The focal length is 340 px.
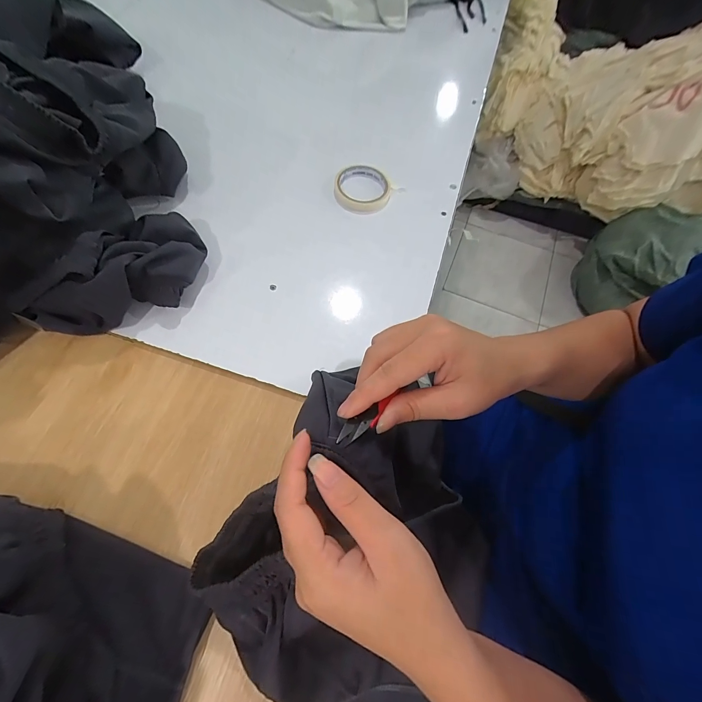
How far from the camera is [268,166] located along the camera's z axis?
1327 mm

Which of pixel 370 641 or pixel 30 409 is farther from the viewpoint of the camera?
pixel 30 409

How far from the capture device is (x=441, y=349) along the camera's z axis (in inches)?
8.84

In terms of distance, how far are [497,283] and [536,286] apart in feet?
0.544

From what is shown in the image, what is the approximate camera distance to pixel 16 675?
0.732ft

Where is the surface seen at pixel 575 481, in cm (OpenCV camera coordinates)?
(20.7, 12.0, 31.8)

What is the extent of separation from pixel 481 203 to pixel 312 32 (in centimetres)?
106.3

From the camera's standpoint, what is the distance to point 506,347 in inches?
10.22

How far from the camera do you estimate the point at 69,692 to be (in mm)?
275

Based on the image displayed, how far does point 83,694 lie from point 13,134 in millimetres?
493

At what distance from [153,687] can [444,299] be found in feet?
4.361

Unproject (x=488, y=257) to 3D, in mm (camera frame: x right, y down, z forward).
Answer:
(594, -402, 1485)

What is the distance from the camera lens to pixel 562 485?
33.0 centimetres

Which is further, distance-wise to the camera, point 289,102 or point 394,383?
point 289,102

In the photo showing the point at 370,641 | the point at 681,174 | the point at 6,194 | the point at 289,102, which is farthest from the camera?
the point at 681,174

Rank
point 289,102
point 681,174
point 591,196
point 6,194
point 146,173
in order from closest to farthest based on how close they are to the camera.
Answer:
point 6,194 < point 146,173 < point 289,102 < point 681,174 < point 591,196

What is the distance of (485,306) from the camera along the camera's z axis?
4.640 ft

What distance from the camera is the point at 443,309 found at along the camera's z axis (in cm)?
138.2

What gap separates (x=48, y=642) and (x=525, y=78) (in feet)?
6.857

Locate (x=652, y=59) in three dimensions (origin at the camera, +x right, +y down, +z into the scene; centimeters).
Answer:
(98.9, -95.6, 112.9)

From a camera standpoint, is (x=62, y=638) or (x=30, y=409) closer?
(x=62, y=638)

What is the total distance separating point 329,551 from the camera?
0.575 ft

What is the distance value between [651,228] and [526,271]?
1.397ft
